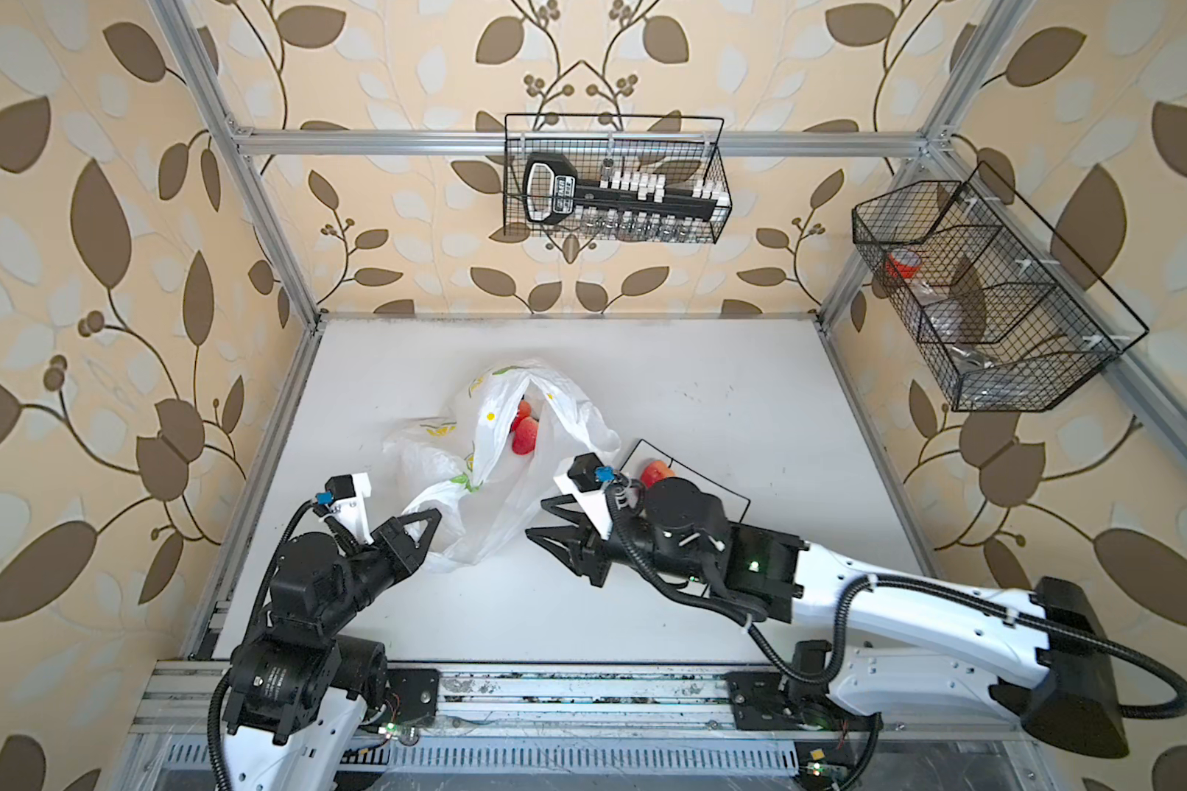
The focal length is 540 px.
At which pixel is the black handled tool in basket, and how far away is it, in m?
(553, 191), 0.860 m
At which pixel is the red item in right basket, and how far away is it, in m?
(898, 269), 0.902 m
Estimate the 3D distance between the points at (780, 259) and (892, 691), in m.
0.822
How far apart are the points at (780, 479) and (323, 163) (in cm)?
100.6
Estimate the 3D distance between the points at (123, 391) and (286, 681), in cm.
46.8
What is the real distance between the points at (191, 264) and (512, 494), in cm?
63.6
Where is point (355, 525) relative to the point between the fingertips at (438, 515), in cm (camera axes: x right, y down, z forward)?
-8.5, -0.7, -7.4
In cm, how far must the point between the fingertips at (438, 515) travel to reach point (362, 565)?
12.9
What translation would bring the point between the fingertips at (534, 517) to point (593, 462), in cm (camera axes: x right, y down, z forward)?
6.1, -8.3, -9.6
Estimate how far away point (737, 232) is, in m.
1.092
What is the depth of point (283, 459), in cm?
101.2
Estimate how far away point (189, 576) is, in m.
0.840
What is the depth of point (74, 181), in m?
0.647
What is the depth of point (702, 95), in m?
0.888
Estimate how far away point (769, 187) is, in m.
1.012
